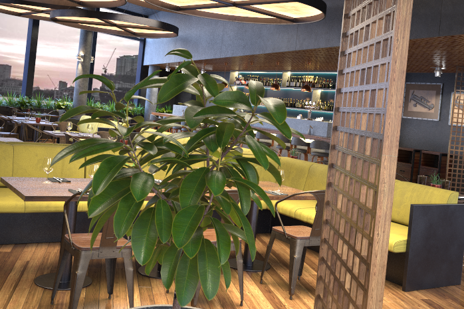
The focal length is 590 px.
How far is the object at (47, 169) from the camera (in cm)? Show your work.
Endpoints: (44, 157), (48, 179)
Real size ≈ 17.6 cm
Apparent size = √((48 − 44)² + (179 − 157)²) = 22 px
Depth = focal length × real size / apparent size = 590 × 17.6 / 22 = 472.0 cm
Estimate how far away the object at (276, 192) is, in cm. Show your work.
Endpoints: (265, 192), (287, 193)
Real size ≈ 20.5 cm
Apparent size = √((287 − 265)² + (193 − 192)²) = 22 px
Depth = focal length × real size / apparent size = 590 × 20.5 / 22 = 549.8 cm
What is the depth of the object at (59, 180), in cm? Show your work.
Endpoints: (47, 179), (71, 181)
Real size ≈ 20.0 cm
Apparent size = √((71 − 47)² + (181 − 179)²) = 24 px
Depth = focal length × real size / apparent size = 590 × 20.0 / 24 = 491.7 cm
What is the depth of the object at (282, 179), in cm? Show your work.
Endpoints: (281, 169), (281, 193)
Real size ≈ 22.9 cm
Apparent size = 193 − 169 = 24 px
Depth = focal length × real size / apparent size = 590 × 22.9 / 24 = 563.0 cm
